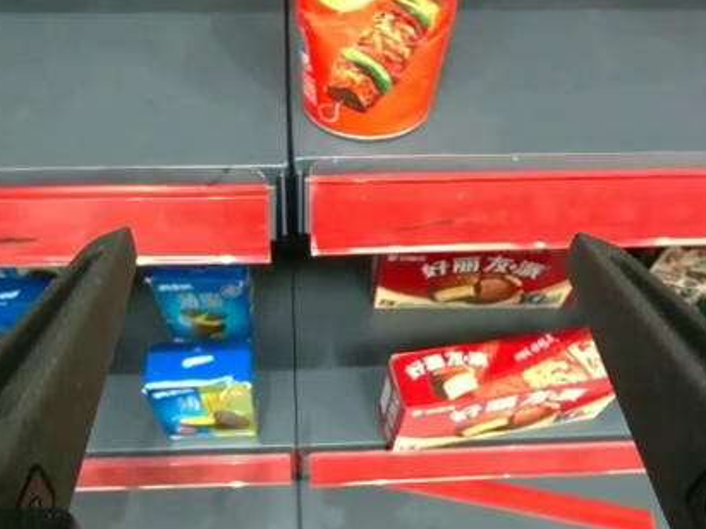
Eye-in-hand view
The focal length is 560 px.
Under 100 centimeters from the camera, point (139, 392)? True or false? True
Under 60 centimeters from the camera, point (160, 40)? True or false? True
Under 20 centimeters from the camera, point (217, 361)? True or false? False
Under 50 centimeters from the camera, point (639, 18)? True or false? True
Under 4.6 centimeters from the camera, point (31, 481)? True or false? False
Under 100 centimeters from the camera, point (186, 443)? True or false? True
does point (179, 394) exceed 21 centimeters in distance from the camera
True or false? True
